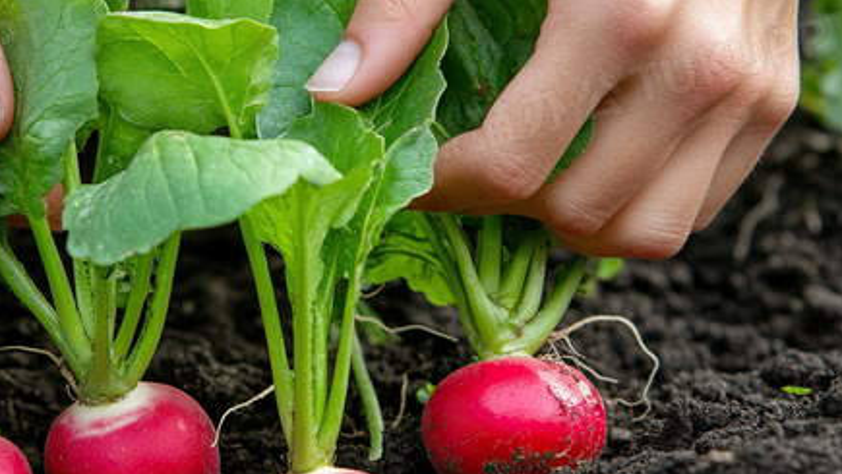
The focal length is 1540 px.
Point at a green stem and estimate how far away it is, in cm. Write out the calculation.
Location: (304, 360)
Edges: (302, 250), (304, 473)
Size in the image = sqrt((304 - 302)^2 + (473 - 250)^2) = 223 px
Physical size ≈ 5.7 cm
Depth = focal length * physical size / size in the image = 1540 * 5.7 / 223 = 39.4 cm
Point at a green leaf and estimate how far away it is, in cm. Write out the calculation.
Location: (182, 190)
Edges: (64, 227), (316, 151)
Size in the image = sqrt((316 - 64)^2 + (227 - 151)^2) = 263 px
Physical size ≈ 6.0 cm
Depth = focal length * physical size / size in the image = 1540 * 6.0 / 263 = 35.1 cm
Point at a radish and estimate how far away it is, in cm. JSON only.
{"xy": [506, 339], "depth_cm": 43.8}
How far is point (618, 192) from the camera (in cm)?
42.0
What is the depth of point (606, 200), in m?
0.420
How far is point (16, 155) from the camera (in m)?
0.411
